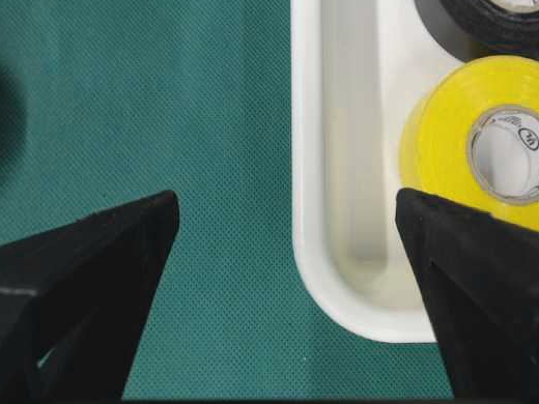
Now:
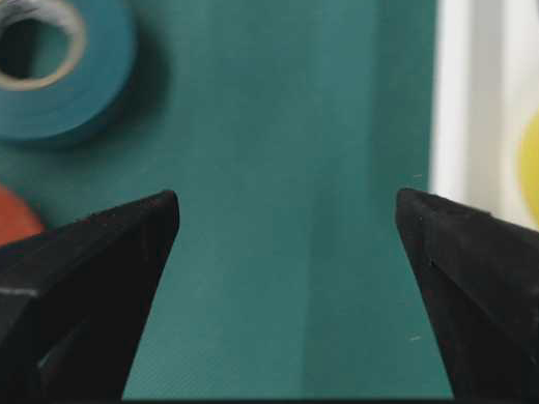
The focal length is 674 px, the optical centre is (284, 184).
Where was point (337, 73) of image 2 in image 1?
[202, 88]
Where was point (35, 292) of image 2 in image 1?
on the gripper
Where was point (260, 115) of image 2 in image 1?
[124, 144]
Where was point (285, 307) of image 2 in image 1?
[169, 343]
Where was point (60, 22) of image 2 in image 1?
out of view
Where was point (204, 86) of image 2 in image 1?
[60, 120]
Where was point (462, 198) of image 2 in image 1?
[344, 206]
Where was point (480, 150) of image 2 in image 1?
[361, 152]
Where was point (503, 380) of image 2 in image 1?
on the gripper
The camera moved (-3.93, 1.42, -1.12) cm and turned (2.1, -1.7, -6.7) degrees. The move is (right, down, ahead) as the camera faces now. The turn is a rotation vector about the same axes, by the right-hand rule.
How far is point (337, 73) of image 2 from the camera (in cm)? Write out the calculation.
In image 1: (202, 88)
Lens distortion: small
Without the rotation = (202, 88) rotated by (-2.1, 1.7, 6.7) degrees = (233, 106)
Parallax in x = 233 - 337 = -104 px
Pixels from centre = 233 - 284 = -51 px
Depth = (focal length × move right - pixels from centre × move ahead) / parallax = (674 × (-3.93) - (-51) × (-1.12)) / (-104) = (-2648.82 - 57.12) / (-104) = -2705.94 / (-104) = 26.0 cm
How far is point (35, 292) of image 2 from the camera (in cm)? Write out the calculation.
In image 1: it moves with the camera, so can't triangulate
Estimated depth ≈ 8.9 cm
